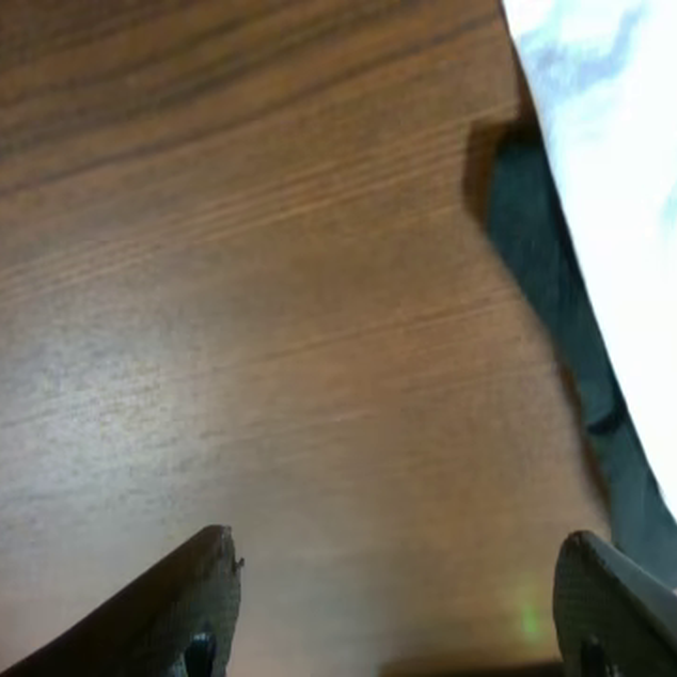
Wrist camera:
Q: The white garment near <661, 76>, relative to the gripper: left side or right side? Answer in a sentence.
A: In this image, the white garment near <661, 76> sits on the gripper's right.
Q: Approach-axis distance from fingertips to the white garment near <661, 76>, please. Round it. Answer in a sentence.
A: The axial distance from the jaws to the white garment near <661, 76> is 8 cm.
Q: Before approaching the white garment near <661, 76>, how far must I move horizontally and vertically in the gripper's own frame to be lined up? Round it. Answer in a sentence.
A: In the gripper's frame, pointing the fingers straight at the white garment near <661, 76> calls for a shift of 6 cm to the right and 7 cm up.
